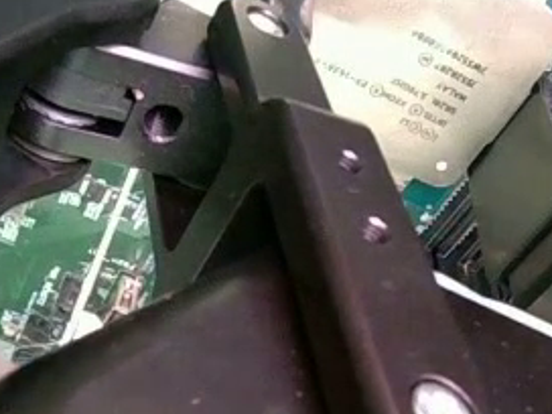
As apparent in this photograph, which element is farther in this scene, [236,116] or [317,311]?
[236,116]

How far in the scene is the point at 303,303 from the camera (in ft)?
0.277

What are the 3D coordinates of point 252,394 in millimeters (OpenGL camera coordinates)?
(-2, -18, -74)

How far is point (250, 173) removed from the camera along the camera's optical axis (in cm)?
10.4

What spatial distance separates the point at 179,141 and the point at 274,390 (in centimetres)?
5.8

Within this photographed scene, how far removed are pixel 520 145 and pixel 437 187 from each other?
21 millimetres

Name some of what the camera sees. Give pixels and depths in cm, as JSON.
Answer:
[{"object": "cpu", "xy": [455, 13], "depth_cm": 15.3}]

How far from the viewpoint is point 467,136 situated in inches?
6.56

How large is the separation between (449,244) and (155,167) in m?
0.083

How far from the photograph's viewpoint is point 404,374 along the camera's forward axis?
74mm

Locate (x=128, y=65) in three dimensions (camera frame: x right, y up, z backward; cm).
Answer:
(-2.0, 1.9, -11.7)

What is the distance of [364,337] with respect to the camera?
76 mm

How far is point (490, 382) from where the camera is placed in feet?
0.294

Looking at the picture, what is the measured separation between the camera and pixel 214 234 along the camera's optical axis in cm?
11.0

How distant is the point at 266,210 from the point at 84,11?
36mm

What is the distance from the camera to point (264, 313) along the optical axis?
0.084 metres
